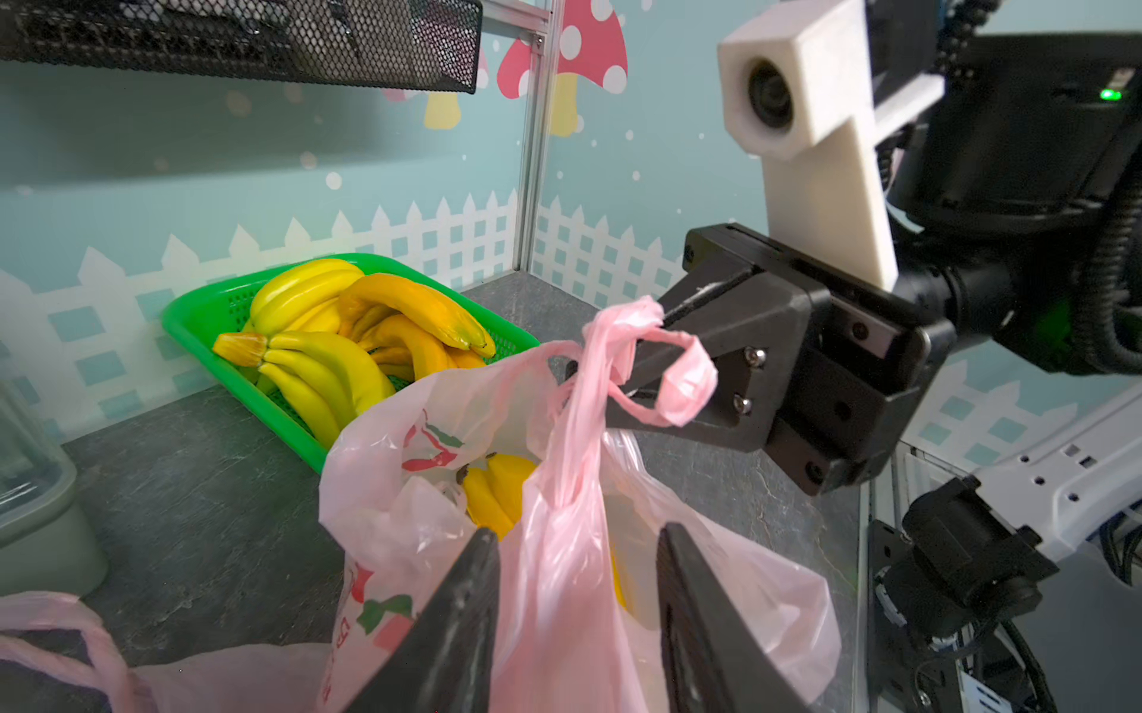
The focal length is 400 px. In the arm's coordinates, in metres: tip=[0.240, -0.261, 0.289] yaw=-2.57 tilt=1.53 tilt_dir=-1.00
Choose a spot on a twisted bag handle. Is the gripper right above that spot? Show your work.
Twisted bag handle: at (625, 346)
Where the gripper would land: (568, 611)
Gap right in the picture ≈ 0.010 m
Gap up in the picture ≈ 0.047 m
Picture right, in the arm's axes = (cos(yaw), sin(yaw)) = (cos(-2.57), sin(-2.57)) = (-0.841, -0.541)
Picture up, in the arm's axes = (-sin(yaw), cos(yaw)) = (0.541, -0.841)
Move = gap right * picture right + gap up * picture up = 0.010 * (-0.841, -0.541) + 0.047 * (0.541, -0.841) = (0.017, -0.045) m
New position = tip + move = (0.240, -0.261) + (0.017, -0.045) = (0.257, -0.306) m
Distance to move = sqrt(0.017^2 + (-0.045)^2) = 0.048 m
Lined up (within 0.02 m)? 0.048 >= 0.02, so no
